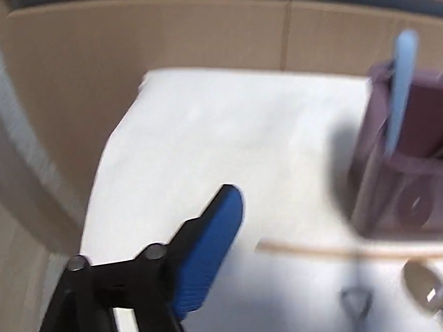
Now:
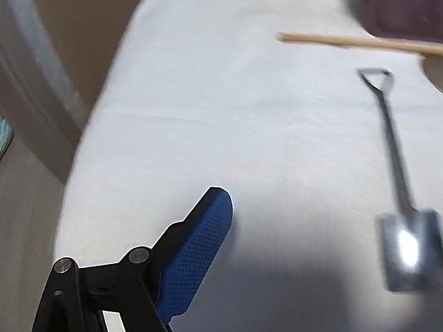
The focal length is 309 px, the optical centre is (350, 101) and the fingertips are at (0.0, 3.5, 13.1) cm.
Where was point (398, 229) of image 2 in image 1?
out of view
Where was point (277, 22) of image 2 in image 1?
[254, 217]
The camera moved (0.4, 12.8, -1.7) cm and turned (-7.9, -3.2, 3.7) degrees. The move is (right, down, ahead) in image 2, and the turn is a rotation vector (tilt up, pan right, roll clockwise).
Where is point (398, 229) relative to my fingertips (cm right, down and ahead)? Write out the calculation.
Same point in image 1: out of view, so can't triangulate
Estimated depth ≈ 14.6 cm
Right of the camera ≈ 2.5 cm
Down from the camera ≈ 6.5 cm
Offset = (right, down, depth) - fingertips = (2.5, 6.5, 14.6) - (0.0, 3.5, 13.1) = (2.5, 3.0, 1.5) cm
Would the fingertips close on that exact spot? no
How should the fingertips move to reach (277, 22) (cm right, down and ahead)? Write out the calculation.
Same point in image 1: (254, 217)
Lens distortion: too large to triangulate
Estimated depth ≈ 24.8 cm
Right of the camera ≈ -6.1 cm
Down from the camera ≈ -6.6 cm
Offset = (right, down, depth) - fingertips = (-6.1, -6.6, 24.8) - (0.0, 3.5, 13.1) = (-6.1, -10.1, 11.7) cm
Would the fingertips close on that exact spot? no
